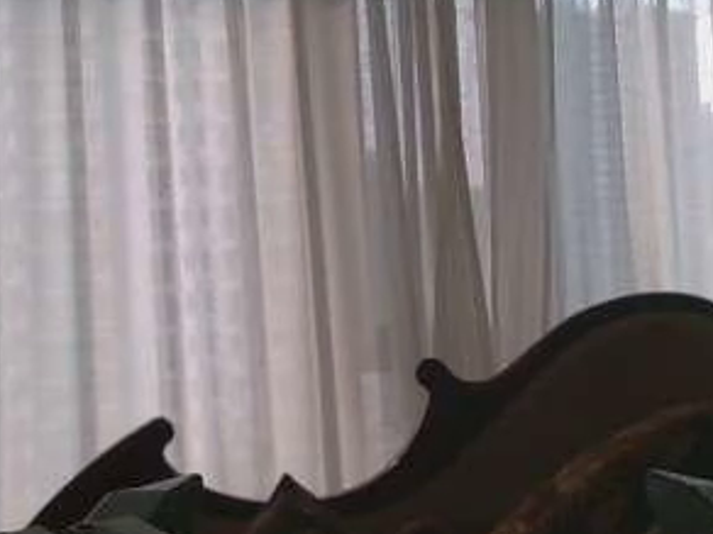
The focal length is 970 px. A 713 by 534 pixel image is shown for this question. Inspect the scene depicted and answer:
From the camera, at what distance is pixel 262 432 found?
2.493 metres

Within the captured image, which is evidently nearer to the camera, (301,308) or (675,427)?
(675,427)

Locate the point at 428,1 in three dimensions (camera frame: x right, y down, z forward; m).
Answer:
(0.199, -0.729, 2.630)

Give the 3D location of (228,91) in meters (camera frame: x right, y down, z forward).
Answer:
(-0.331, -0.457, 2.508)

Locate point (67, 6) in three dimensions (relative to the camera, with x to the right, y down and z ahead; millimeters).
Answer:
(-726, -658, 2431)

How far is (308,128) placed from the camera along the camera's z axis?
2.549 meters

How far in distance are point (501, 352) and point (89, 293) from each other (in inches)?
43.14

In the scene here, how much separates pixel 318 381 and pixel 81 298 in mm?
637

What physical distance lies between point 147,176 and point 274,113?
1.209 feet

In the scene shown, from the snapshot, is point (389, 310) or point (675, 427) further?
point (389, 310)

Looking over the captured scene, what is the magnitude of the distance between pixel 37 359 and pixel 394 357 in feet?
2.971

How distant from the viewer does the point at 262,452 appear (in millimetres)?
2491

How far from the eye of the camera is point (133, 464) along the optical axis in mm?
1846

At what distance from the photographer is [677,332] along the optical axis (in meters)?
2.030

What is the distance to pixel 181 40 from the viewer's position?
2488 millimetres

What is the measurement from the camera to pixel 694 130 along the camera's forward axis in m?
2.801

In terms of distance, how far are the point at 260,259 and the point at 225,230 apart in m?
0.116

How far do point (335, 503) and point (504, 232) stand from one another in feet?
3.466

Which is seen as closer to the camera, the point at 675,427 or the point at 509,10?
the point at 675,427

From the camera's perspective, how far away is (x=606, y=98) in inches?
108.39

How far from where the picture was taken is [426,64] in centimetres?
262.0
